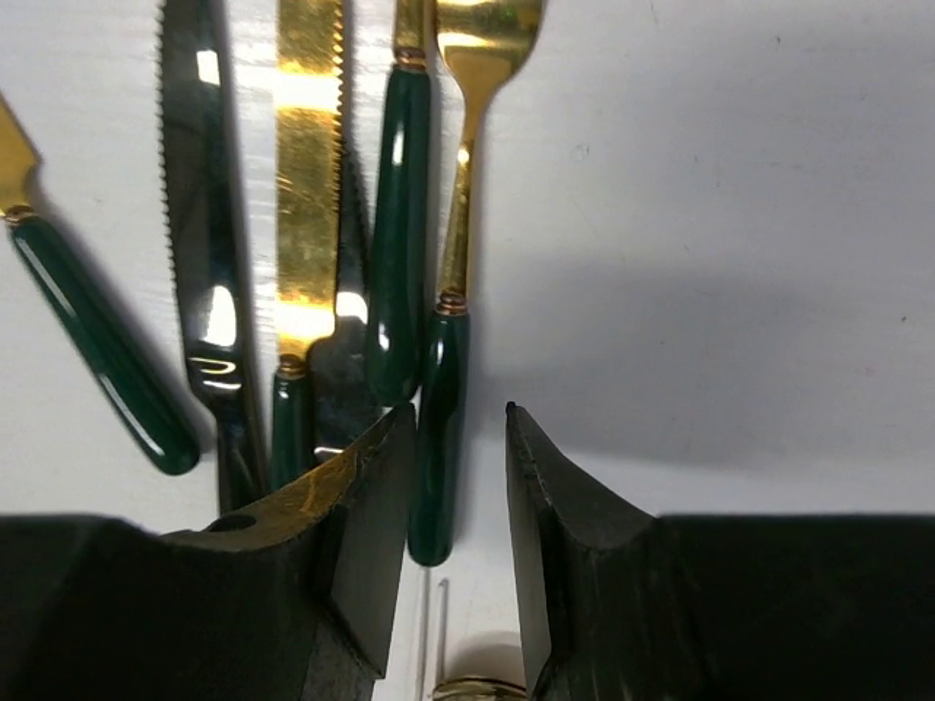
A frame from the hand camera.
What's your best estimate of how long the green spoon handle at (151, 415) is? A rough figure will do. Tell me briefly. 8 centimeters end to end.
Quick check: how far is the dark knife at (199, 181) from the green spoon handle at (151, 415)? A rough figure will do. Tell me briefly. Just about 7 centimeters.
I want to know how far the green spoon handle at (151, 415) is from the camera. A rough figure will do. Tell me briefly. 17 centimeters.
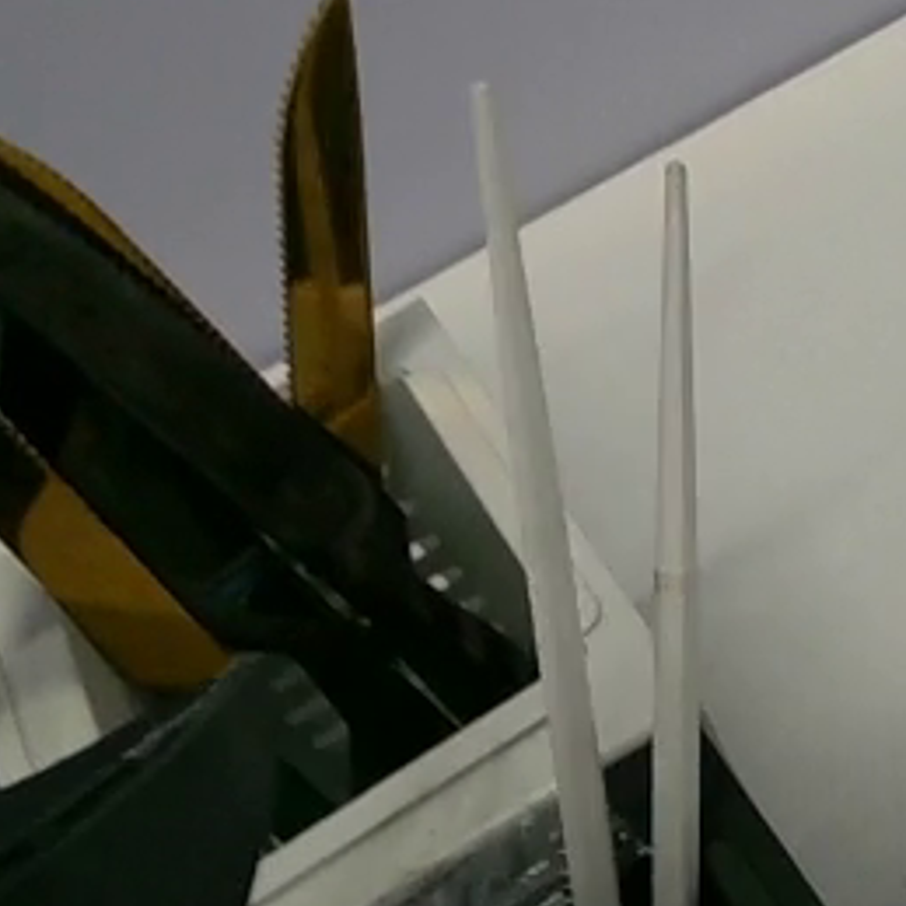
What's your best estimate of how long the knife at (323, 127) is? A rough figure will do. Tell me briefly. 7 centimeters end to end.
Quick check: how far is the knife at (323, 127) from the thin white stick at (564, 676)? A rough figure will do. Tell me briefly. Just about 10 centimeters.
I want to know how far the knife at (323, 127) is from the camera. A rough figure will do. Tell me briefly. 22 centimeters.
